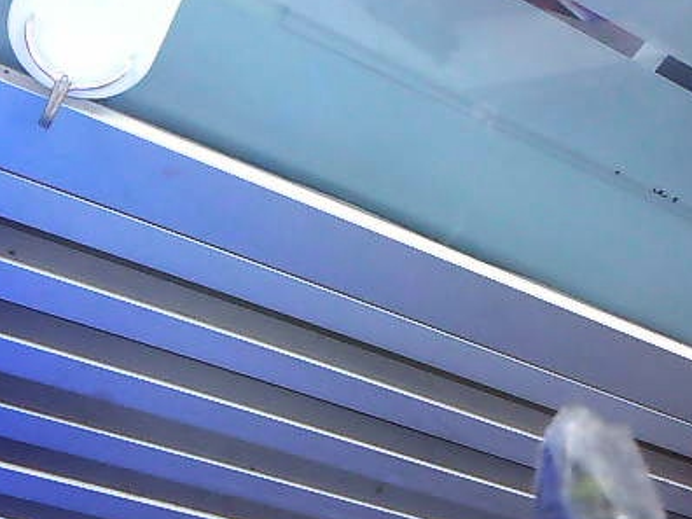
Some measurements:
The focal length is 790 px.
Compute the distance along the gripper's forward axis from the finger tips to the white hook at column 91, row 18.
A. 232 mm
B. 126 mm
A
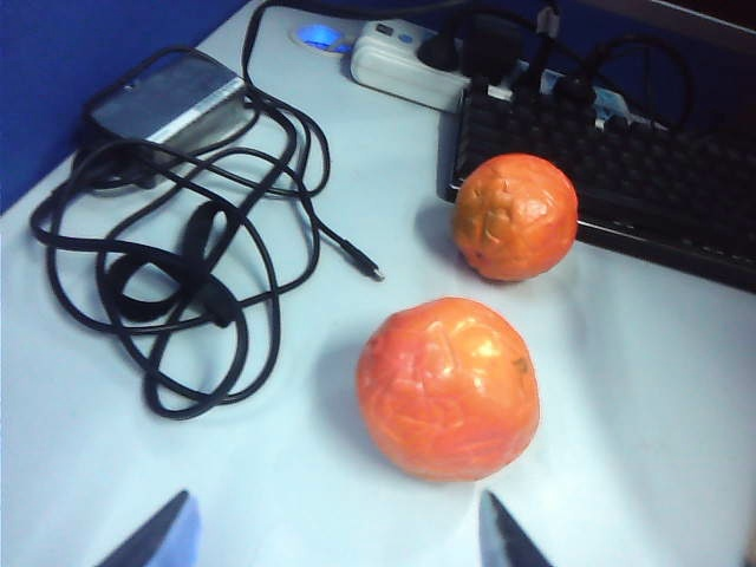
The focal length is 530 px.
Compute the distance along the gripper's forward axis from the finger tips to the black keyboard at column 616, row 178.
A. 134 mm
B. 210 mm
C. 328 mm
C
